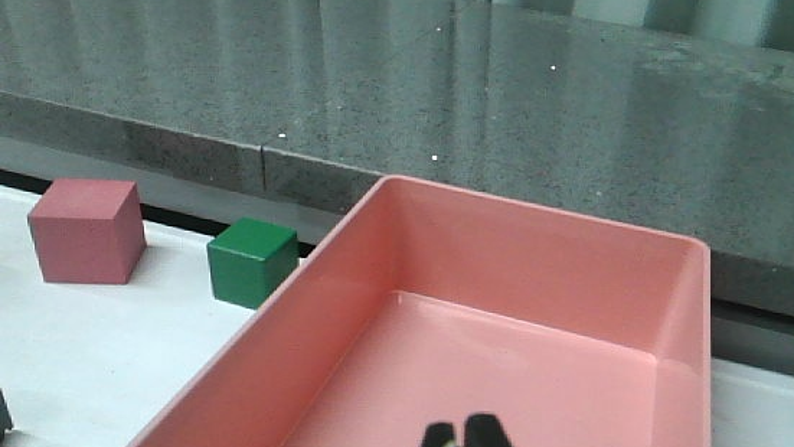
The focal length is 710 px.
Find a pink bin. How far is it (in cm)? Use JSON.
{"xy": [450, 303], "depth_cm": 56.2}
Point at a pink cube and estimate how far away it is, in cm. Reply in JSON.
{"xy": [84, 222], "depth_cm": 52.0}
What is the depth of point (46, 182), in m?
0.644
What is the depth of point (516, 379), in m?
0.497
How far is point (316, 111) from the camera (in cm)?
63.4
